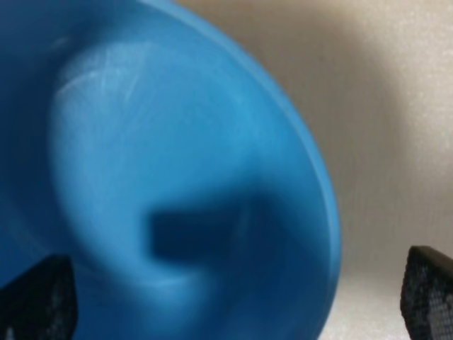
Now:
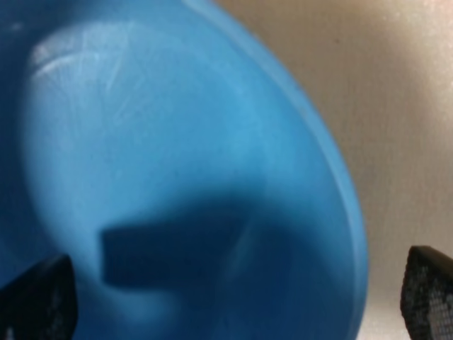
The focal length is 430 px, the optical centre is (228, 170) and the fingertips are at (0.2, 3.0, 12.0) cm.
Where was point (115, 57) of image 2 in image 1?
[132, 71]
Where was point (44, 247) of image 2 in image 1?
[66, 239]
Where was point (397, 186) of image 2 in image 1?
[376, 184]
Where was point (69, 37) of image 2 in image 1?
[94, 55]
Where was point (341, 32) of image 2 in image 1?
[325, 51]
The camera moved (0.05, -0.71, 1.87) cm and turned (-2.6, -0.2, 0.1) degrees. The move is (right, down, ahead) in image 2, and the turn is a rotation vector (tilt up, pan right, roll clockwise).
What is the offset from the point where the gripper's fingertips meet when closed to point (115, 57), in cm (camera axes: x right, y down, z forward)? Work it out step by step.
Same point in image 1: (132, 71)
Lens distortion: small
Without the rotation = (132, 71) rotated by (2.6, 0.2, -0.1) degrees = (132, 50)
Parallax in x = 132 - 115 = 17 px
Pixels from centre = 132 - 228 = -96 px
Depth = (focal length · move right - pixels from centre · move ahead) / parallax = (430 · 0.05 - (-96) · 1.87) / 17 = (21.5 - (-179.52)) / 17 = 201.02 / 17 = 11.8 cm
Right of the camera = (x - centre x) · depth / focal length = (115 - 228) · 11.8 / 430 = -3.1 cm
Down from the camera = (y - centre y) · depth / focal length = (57 - 170) · 11.8 / 430 = -3.1 cm
From the fingertips = (right, down, depth) - fingertips = (-3.1, -3.1, 11.8) - (0.2, 3.0, 12.0) = (-3.3, -6.1, -0.2) cm
Is that point where the fingertips would close? no
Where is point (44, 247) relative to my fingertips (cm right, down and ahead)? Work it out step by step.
Same point in image 1: (66, 239)
Lens distortion: small
Without the rotation = (66, 239) rotated by (2.6, 0.2, -0.1) degrees = (69, 219)
Parallax in y = 219 - 247 = -28 px
Pixels from centre = 219 - 170 = 49 px
Depth = (focal length · move down - pixels from centre · move ahead) / parallax = (430 · (-0.71) - 49 · 1.87) / (-28) = (-305.3 - 91.63) / (-28) = -396.93 / (-28) = 14.2 cm
Right of the camera = (x - centre x) · depth / focal length = (44 - 228) · 14.2 / 430 = -6.1 cm
Down from the camera = (y - centre y) · depth / focal length = (247 - 170) · 14.2 / 430 = 2.5 cm
From the fingertips = (right, down, depth) - fingertips = (-6.1, 2.5, 14.2) - (0.2, 3.0, 12.0) = (-6.3, -0.5, 2.2) cm
Is that point where the fingertips would close? no
